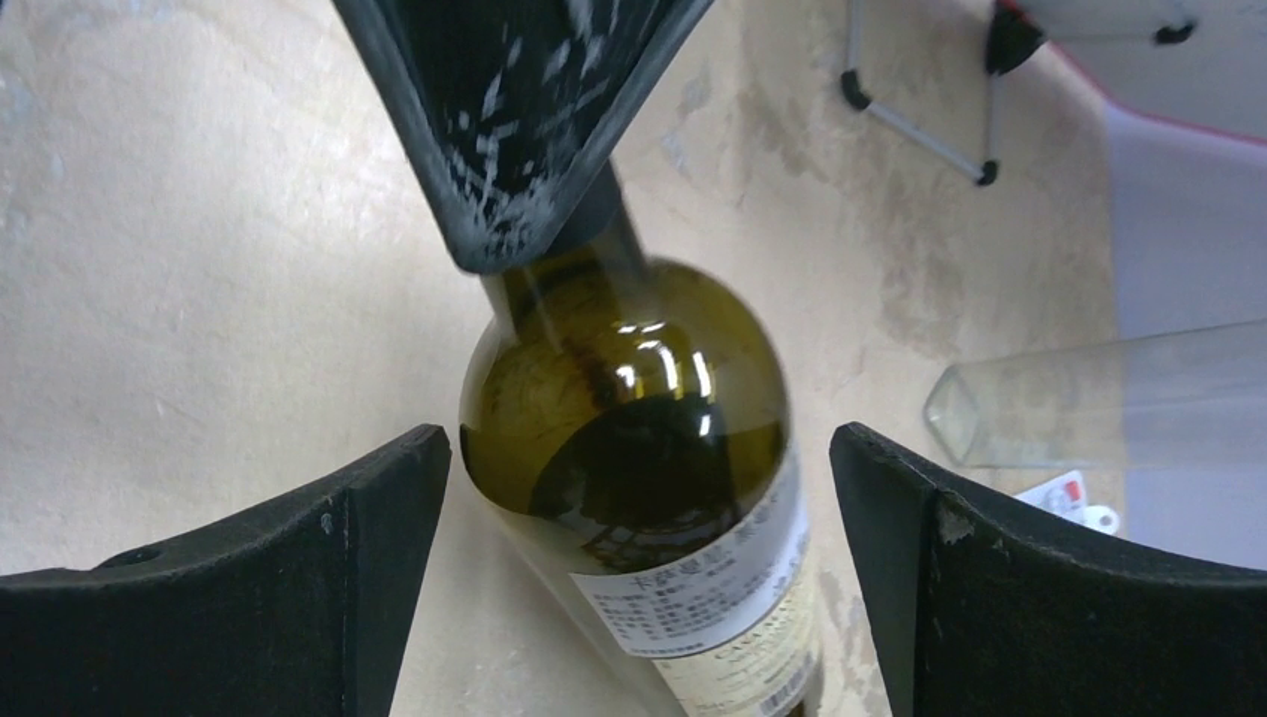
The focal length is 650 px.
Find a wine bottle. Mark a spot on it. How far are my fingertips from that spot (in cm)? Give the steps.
Where the fingertips would meet: at (638, 435), depth ~ 15.0 cm
Wine bottle: at (631, 454), depth ~ 12.0 cm
Ahead = object depth - fingertip depth = 12.0 - 15.0 = -3.0 cm
Right of the fingertips ~ -0.1 cm
Down from the fingertips ~ 0.1 cm
Distance = sqrt(ahead**2 + right**2 + down**2) = sqrt((-3.0)**2 + (-0.1)**2 + 0.1**2) = 3.0 cm
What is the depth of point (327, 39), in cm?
25.2
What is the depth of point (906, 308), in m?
0.407
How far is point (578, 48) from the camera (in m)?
0.077
